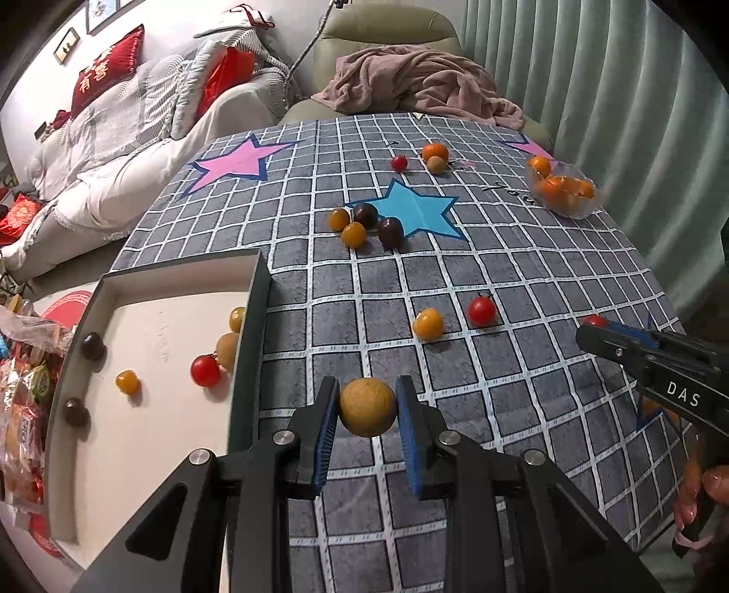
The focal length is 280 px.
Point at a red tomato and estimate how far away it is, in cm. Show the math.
Pixel: (482, 309)
Edges: (474, 297), (488, 324)
Span in pixels = √((488 - 474)² + (324 - 297)²) = 30 px
True span ≈ 2.3 cm
Distance from the camera = focal length · true span / span in pixels = 280 · 2.3 / 30 = 21.5 cm
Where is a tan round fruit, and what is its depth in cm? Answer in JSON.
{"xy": [368, 404], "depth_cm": 9.8}
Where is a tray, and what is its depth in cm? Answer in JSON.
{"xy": [158, 315], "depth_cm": 21.0}
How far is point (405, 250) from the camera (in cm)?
25.5
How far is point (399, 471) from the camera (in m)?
0.15
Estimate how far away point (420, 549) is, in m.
0.12
